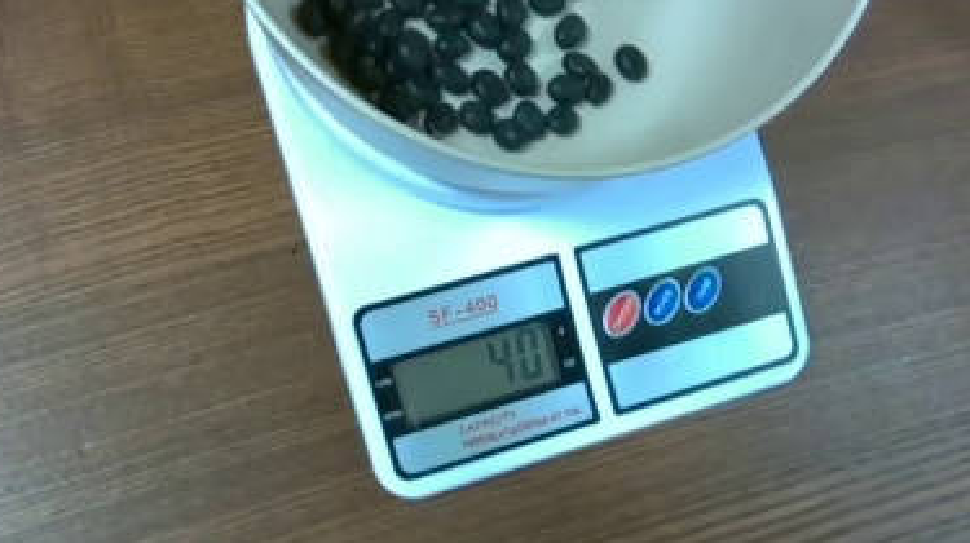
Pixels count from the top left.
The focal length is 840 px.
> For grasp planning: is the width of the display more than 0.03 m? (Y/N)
N
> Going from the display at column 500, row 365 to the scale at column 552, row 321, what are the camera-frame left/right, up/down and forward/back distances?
right: 0.017 m; up: 0.014 m; forward: 0.002 m
